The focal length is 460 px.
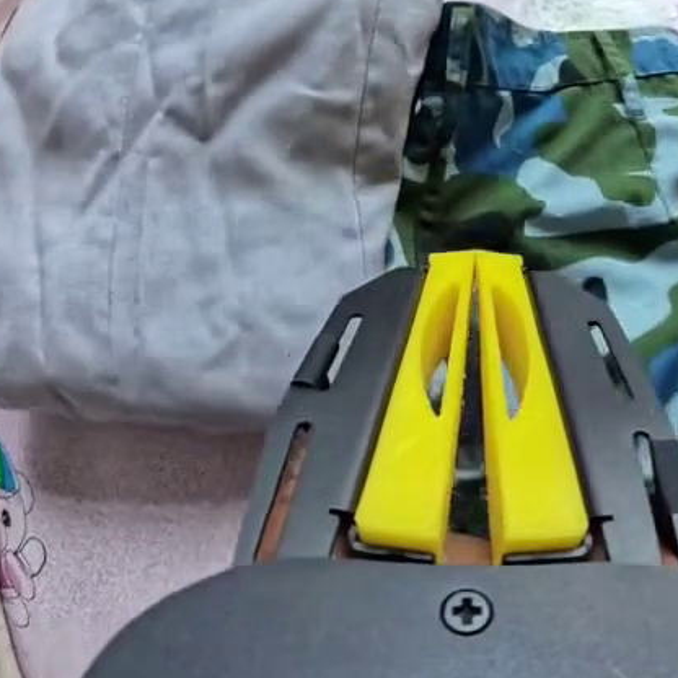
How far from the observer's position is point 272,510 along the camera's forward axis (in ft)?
0.248

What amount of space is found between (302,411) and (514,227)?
0.202 metres

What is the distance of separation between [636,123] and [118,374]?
331 millimetres

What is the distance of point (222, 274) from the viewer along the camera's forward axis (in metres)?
0.223

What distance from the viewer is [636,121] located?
0.729 feet

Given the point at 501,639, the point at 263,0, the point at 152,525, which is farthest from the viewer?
the point at 152,525

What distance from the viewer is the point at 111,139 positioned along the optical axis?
0.222 meters

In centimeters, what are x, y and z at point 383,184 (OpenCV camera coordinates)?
(2.2, -8.2, 23.4)

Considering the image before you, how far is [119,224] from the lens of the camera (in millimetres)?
222

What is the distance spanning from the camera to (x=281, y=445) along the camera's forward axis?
82 millimetres

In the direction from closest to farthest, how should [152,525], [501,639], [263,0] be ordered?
[501,639]
[263,0]
[152,525]

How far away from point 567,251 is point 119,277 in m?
0.240

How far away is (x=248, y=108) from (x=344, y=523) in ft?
0.695

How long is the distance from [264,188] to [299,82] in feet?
0.189

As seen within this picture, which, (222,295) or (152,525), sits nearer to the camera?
(222,295)

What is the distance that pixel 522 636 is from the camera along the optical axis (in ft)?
0.154

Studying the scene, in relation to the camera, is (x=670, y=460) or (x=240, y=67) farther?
(x=240, y=67)

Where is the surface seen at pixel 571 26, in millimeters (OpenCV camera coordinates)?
(184, -260, 288)

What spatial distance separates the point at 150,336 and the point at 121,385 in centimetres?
3.0

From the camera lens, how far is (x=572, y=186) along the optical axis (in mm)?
232

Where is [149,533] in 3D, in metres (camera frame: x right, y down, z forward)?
(-0.128, 0.128, 0.283)

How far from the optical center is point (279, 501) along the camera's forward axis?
0.253 ft

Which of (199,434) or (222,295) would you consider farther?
(199,434)
